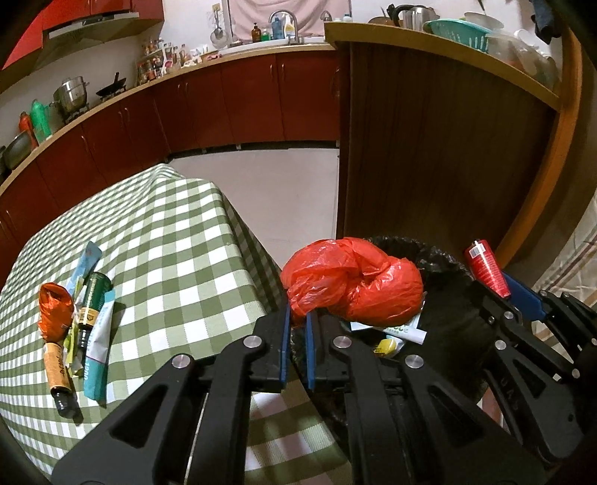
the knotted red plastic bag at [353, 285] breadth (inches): 1.8
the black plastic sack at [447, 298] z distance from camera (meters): 0.241
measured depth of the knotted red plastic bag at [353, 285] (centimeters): 11.4
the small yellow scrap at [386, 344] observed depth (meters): 0.230
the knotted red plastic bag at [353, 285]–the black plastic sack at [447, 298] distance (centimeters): 20.9
